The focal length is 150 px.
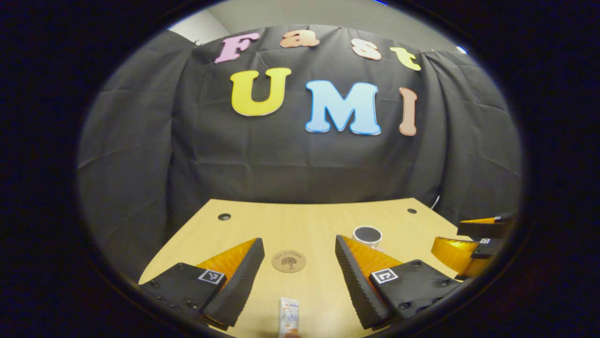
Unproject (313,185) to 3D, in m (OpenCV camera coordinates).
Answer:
(0.075, 0.094, 0.850)

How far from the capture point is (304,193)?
0.860 m

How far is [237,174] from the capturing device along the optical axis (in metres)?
0.825

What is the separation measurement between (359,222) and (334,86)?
813 millimetres

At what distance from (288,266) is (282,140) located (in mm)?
687

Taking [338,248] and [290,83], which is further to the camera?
[290,83]

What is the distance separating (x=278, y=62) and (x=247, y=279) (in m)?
1.074

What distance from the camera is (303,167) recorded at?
0.830 metres

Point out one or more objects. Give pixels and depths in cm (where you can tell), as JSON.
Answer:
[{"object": "round cork coaster", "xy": [289, 261], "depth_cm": 32.8}, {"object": "white cup", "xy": [368, 235], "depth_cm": 34.8}, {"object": "wooden desk", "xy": [301, 221], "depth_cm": 57.4}, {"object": "white toothpaste tube", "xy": [289, 317]}]

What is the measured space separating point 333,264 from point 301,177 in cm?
58.2

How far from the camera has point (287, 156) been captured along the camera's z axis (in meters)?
0.818

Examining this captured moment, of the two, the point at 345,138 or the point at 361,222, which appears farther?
the point at 345,138

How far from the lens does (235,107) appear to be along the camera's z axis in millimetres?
752

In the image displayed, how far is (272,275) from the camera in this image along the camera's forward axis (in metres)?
0.274

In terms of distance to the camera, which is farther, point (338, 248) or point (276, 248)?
point (276, 248)

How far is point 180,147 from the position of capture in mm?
764

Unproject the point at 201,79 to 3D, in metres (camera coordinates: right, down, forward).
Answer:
(-0.699, -0.738, 0.674)

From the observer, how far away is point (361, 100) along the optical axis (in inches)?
27.94
